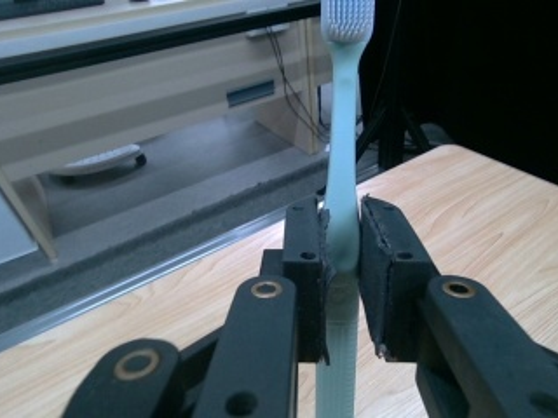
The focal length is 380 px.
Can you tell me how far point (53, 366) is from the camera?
1.141ft

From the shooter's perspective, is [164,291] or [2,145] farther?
[2,145]

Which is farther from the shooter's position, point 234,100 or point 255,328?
point 234,100

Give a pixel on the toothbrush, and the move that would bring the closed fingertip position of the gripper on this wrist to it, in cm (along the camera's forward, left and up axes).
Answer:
(342, 190), offset (-1.1, -0.1, 1.2)

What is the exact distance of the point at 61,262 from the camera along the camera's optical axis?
1.406 meters

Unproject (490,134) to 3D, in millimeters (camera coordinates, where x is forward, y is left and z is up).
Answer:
(1328, -772, 270)

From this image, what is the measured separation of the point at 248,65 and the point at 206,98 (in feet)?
0.676

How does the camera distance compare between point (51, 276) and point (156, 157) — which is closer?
point (51, 276)

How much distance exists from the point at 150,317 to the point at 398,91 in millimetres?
1304

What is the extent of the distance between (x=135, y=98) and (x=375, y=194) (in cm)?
109.1

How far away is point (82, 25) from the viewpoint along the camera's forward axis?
1051 millimetres

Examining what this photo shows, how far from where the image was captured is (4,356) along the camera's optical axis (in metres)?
0.365

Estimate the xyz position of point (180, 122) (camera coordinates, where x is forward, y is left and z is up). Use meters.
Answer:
(1.447, 0.368, 0.325)

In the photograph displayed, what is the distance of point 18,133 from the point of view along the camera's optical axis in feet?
3.977

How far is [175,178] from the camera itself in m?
1.802

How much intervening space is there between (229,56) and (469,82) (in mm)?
884

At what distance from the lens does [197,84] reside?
4.606 feet

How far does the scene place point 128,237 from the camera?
1479 mm
